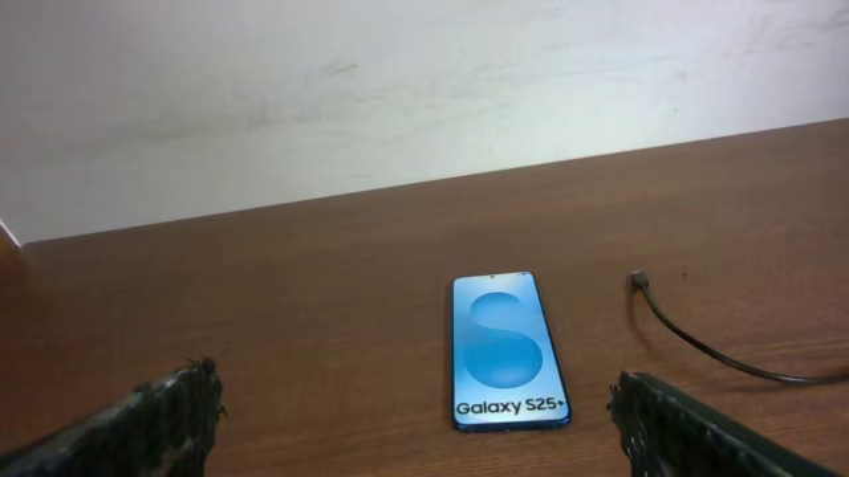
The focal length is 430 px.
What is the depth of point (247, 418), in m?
0.303
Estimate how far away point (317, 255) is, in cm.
48.3
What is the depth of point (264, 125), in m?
0.562
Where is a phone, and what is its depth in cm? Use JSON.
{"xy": [511, 398], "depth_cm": 28.5}
